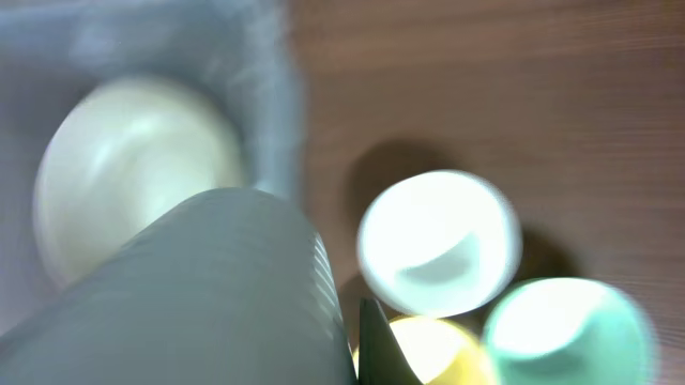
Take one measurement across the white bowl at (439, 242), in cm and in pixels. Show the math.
Real size: about 12.0 cm
Edges: (416, 177), (461, 313)
Size in pixels = sqrt((461 - 416)^2 + (313 - 177)^2) = 143 px
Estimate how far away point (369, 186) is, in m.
0.345
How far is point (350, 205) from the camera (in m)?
0.348
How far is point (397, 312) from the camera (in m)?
0.340
